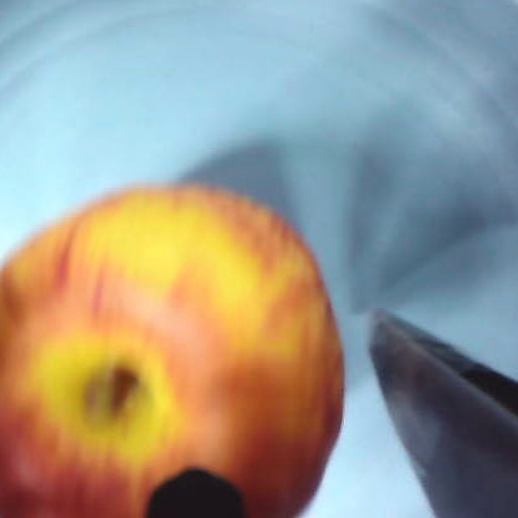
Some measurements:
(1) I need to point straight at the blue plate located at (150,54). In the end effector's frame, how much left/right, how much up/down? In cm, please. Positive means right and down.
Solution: -0.9, -5.9
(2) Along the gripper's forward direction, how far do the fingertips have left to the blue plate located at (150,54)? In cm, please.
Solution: 3.3
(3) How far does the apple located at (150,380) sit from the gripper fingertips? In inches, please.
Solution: 2.1
